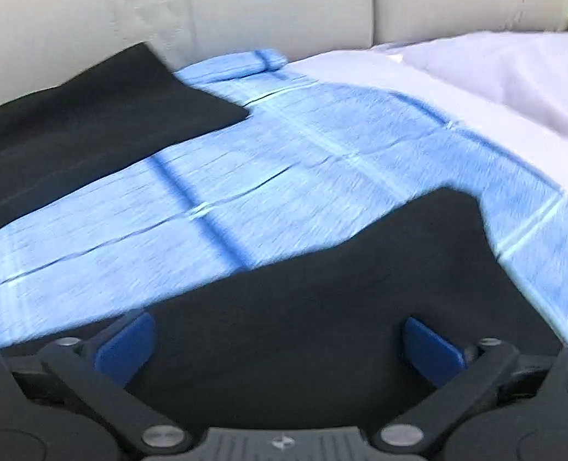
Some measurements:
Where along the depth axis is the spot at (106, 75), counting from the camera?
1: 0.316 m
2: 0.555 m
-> 1
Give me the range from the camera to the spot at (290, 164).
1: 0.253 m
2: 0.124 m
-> 1
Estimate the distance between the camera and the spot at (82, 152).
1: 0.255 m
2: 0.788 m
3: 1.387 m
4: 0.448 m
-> 1
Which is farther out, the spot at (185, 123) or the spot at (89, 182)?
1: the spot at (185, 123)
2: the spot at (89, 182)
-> 1
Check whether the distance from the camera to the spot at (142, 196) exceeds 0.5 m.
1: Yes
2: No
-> 2
